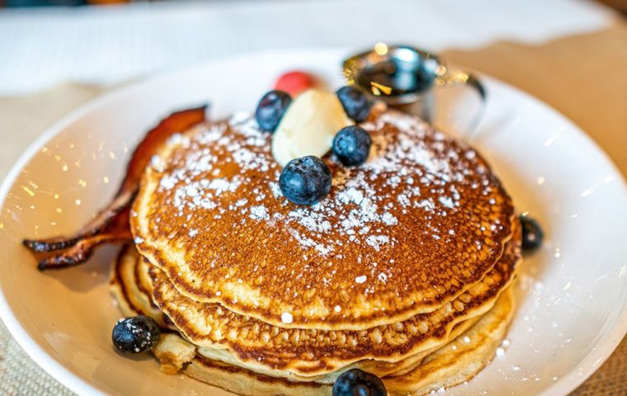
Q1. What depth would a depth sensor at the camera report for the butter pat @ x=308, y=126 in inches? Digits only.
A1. 11.5

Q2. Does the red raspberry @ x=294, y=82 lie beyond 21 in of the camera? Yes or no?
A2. no

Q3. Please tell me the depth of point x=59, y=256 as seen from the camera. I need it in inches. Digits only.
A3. 11.4

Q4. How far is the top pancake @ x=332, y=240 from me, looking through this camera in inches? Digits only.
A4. 10.4

